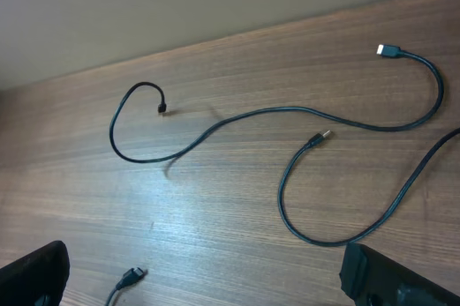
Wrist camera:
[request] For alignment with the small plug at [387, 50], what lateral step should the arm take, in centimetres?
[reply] right: 24.9
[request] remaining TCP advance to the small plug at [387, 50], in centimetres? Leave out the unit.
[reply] 35.8
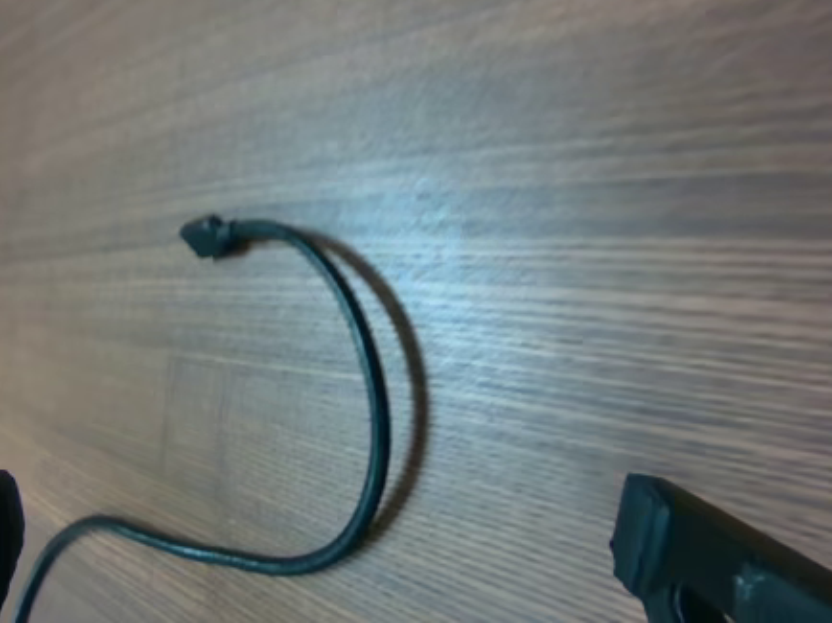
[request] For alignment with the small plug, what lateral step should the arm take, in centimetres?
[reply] left: 4.9
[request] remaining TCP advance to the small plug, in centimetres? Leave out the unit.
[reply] 15.4
